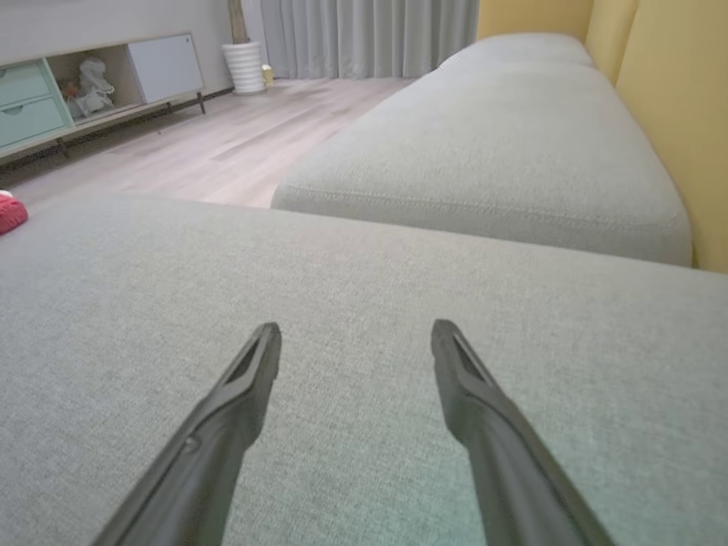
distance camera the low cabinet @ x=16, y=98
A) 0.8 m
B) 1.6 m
B)
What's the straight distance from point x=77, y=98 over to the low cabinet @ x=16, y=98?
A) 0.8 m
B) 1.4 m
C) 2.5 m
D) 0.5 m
D)
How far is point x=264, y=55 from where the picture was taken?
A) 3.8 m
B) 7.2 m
A)
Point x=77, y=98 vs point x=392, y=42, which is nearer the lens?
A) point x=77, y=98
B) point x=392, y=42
A)
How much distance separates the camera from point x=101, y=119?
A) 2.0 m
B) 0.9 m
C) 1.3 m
A)
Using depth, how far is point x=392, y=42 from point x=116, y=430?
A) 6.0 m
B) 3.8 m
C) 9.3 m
B)
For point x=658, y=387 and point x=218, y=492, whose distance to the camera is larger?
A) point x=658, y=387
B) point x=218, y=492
A)
